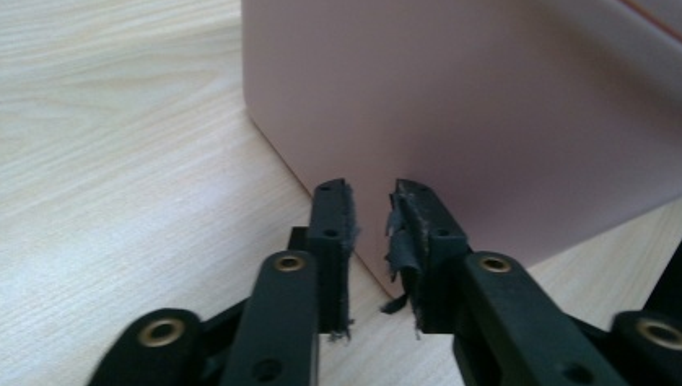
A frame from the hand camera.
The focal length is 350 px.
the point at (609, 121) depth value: 6.2 centimeters
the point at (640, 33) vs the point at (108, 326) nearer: the point at (640, 33)
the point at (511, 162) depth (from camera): 7.9 centimeters
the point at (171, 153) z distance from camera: 16.7 centimeters
